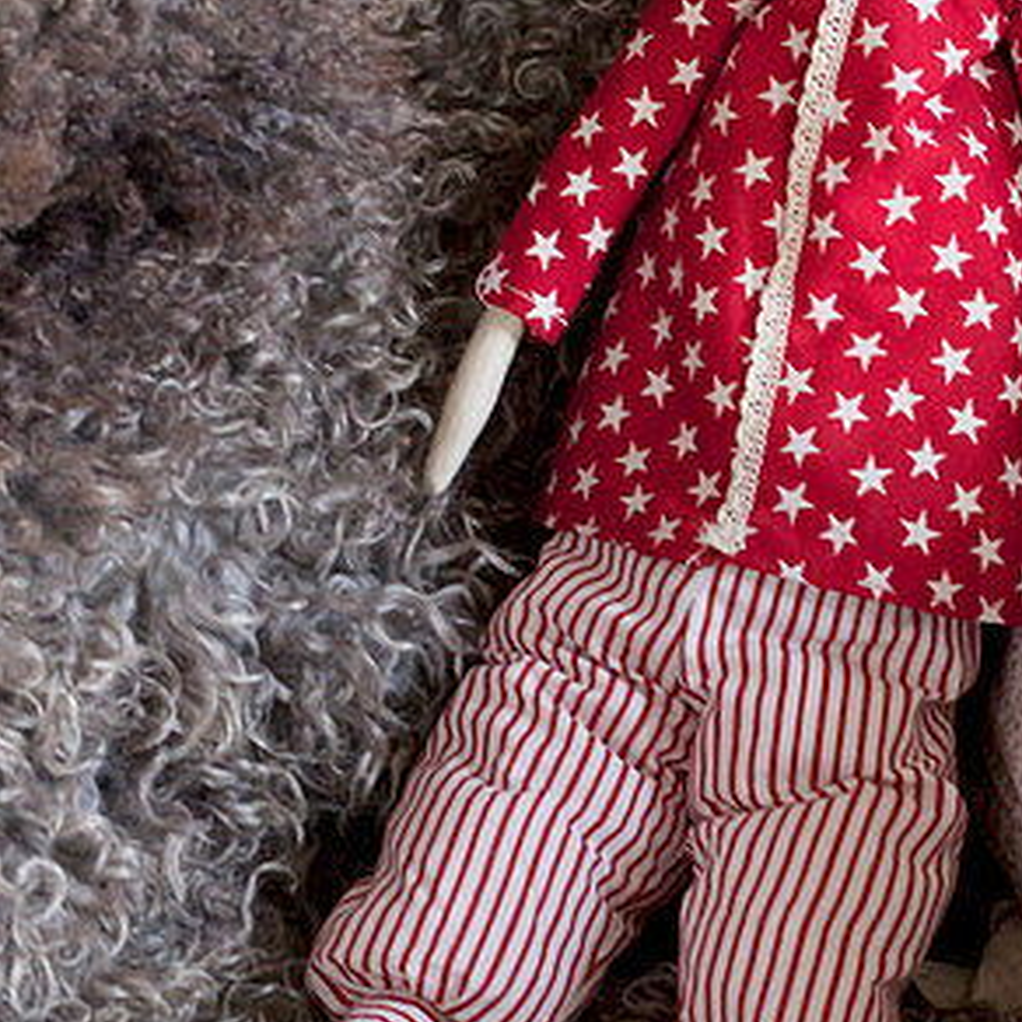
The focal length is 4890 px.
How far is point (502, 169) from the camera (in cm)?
127.9
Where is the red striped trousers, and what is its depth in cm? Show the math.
Pixel: (663, 796)
Endpoints: (330, 922), (946, 750)
Span in the image = √((946 − 330)² + (922 − 750)²) = 640 px
True span ≈ 16.1 cm
Depth = focal length × true span ÷ span in the image = 4890 × 16.1 ÷ 640 = 123.0 cm
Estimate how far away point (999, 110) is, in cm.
126.6
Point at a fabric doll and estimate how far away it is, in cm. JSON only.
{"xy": [771, 460], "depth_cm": 123.5}
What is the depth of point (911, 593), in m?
1.238
